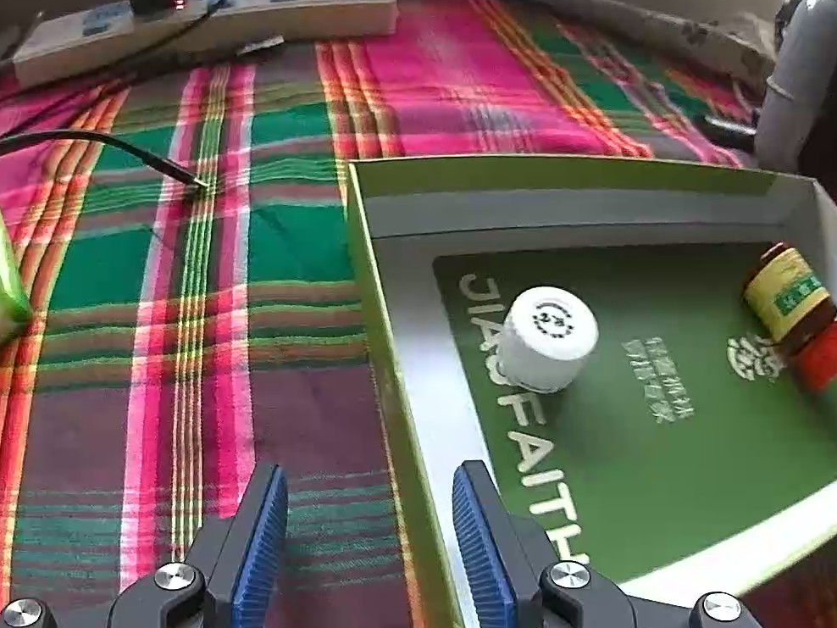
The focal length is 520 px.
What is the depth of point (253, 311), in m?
0.165
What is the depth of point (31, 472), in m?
0.131
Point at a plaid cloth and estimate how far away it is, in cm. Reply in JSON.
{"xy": [190, 344], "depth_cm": 15.8}
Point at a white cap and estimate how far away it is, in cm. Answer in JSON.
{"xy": [547, 341], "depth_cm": 13.9}
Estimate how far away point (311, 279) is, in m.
0.173
